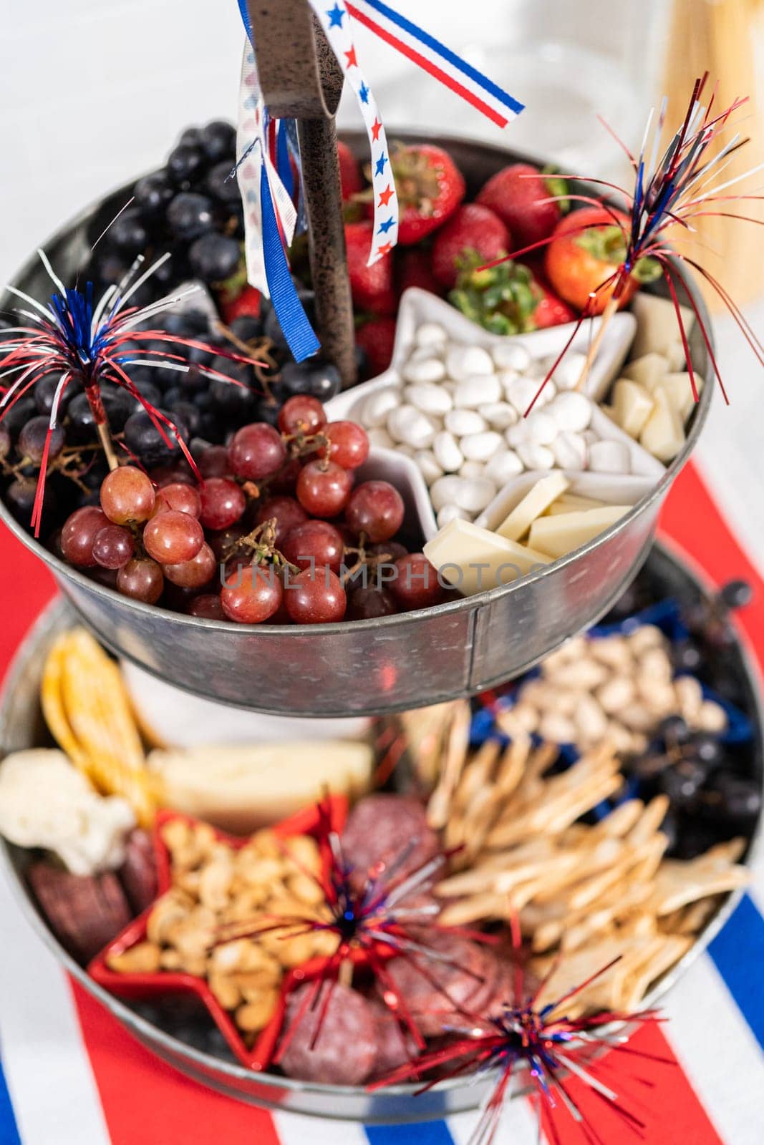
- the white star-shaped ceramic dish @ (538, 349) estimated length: 5.1 inches.
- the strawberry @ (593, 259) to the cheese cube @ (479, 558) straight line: 5.9 inches.
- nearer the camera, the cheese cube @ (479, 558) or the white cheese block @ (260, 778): The cheese cube.
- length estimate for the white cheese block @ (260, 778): 3.8 inches.
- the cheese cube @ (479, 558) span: 1.7 inches.
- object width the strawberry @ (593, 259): 1.6 inches.
